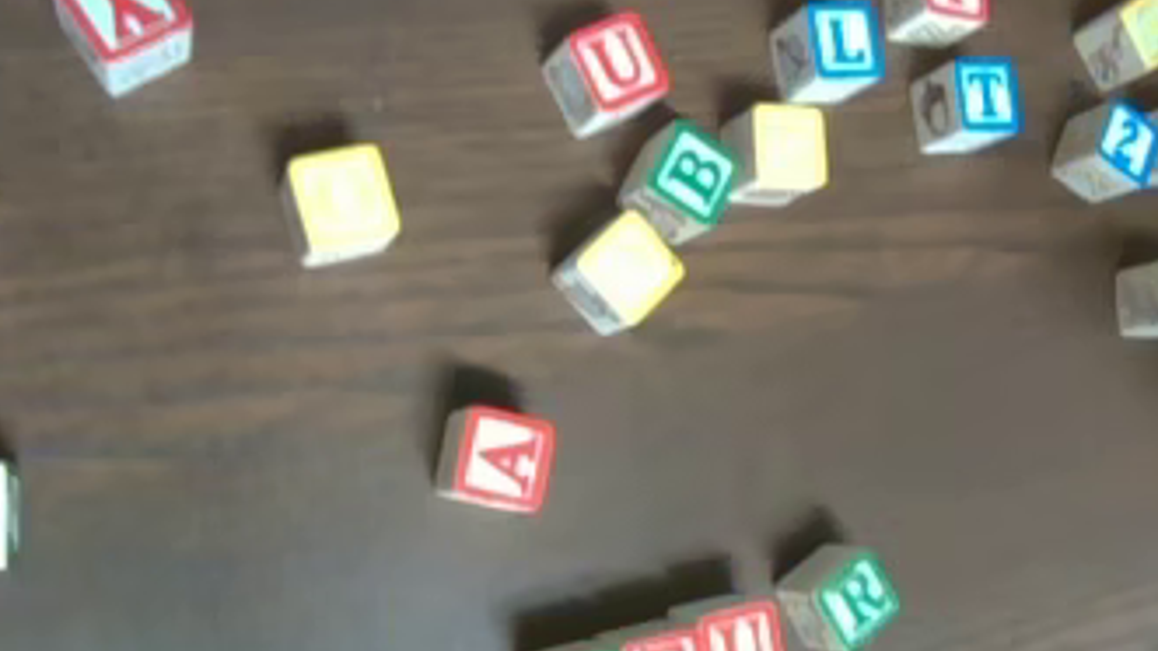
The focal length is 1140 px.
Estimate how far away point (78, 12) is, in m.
0.336
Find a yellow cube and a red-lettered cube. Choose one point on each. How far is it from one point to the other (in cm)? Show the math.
Yellow cube: pixel (344, 208), depth ≈ 36.1 cm
Red-lettered cube: pixel (498, 446), depth ≈ 37.5 cm
Gap across the image ≈ 8.9 cm
Depth gap = 37.5 - 36.1 = 1.4 cm
Straight-line distance = sqrt(gap across the image^2 + depth gap^2) = sqrt(8.9^2 + 1.4^2) = 9.0 cm
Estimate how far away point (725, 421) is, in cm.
44.2
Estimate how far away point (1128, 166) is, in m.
0.489
